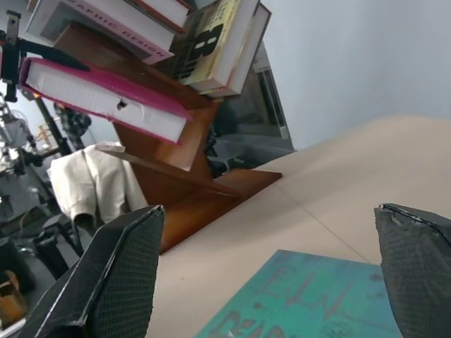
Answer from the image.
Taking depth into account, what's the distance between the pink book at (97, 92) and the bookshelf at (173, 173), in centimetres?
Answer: Close to 26.0 cm.
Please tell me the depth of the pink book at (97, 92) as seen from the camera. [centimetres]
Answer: Around 35.9 cm.
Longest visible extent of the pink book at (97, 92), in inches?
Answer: I'd say 6.9 in.
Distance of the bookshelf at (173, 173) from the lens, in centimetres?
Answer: 60.5 cm, roughly.
